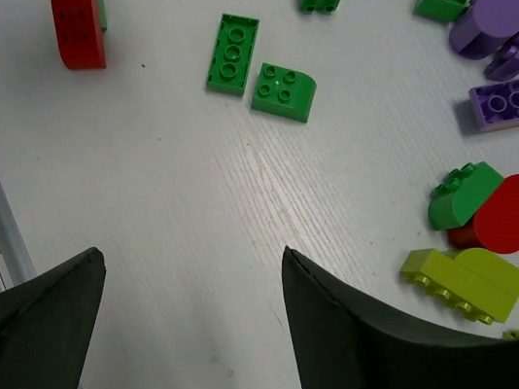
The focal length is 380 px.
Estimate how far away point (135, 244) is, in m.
0.300
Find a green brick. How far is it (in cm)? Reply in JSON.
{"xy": [467, 187], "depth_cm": 26.6}
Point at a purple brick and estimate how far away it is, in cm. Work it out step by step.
Location: (494, 101)
Endpoints: (493, 84), (500, 129)
Size in pixels = sqrt((500 - 493)^2 + (129 - 84)^2) = 46 px
True size: about 3.5 cm
Distance from the camera = focal length * true size / size in pixels = 380 * 3.5 / 46 = 28.9 cm
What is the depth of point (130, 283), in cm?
29.6
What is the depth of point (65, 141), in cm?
31.6
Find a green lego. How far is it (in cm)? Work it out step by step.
Location: (237, 33)
Endpoints: (214, 50), (250, 58)
Size in pixels = sqrt((250 - 214)^2 + (58 - 50)^2) = 37 px
True size: about 3.1 cm
Distance from the camera = focal length * true size / size in pixels = 380 * 3.1 / 37 = 31.8 cm
